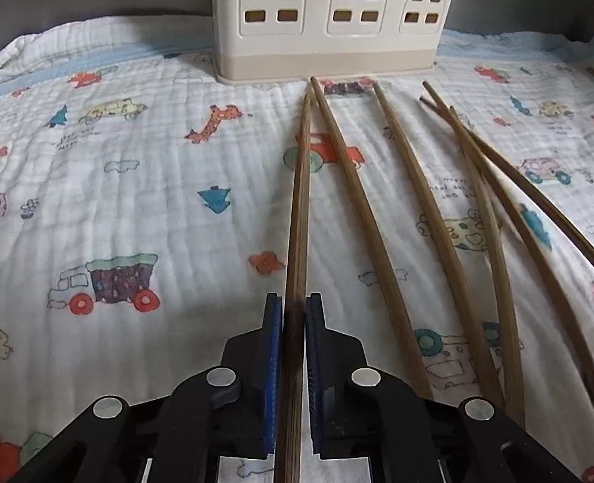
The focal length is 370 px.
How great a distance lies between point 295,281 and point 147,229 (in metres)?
0.08

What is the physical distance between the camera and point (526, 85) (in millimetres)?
300

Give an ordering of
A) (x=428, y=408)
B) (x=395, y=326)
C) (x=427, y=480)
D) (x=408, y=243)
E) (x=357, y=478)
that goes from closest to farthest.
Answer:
1. (x=427, y=480)
2. (x=428, y=408)
3. (x=357, y=478)
4. (x=395, y=326)
5. (x=408, y=243)

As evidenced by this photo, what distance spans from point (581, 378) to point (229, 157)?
21.4 centimetres

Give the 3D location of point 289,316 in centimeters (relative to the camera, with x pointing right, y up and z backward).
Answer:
(-0.2, -2.6, -12.6)

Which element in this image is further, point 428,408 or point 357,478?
point 357,478

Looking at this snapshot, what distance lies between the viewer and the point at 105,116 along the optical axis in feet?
0.70

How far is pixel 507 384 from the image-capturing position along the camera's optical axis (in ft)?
0.41

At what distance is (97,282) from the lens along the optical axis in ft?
0.47

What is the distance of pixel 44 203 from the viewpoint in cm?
16.5

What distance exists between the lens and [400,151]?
0.21 meters

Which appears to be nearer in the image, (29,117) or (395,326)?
(395,326)

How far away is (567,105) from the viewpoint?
28.4 centimetres

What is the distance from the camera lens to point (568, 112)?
27.7cm

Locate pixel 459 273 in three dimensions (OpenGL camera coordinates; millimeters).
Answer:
(73, -15, -155)

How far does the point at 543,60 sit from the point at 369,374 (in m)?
0.50

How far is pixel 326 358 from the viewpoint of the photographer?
89mm

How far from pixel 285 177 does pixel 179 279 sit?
77 millimetres

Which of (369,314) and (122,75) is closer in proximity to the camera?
(369,314)

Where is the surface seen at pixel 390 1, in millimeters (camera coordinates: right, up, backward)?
(68, 172, -219)

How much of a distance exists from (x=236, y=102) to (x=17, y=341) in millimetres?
194

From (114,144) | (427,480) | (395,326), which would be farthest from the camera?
(114,144)

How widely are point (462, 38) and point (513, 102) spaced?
5.86 inches
